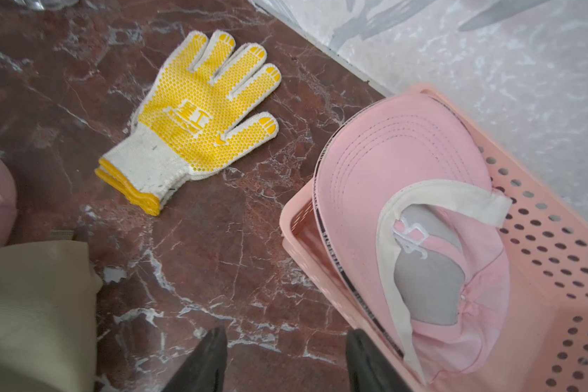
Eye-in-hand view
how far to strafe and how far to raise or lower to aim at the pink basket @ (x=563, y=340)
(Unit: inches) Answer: 11.2 right, then 5.5 down
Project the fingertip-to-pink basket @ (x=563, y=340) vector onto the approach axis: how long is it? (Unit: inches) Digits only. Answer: 3.9
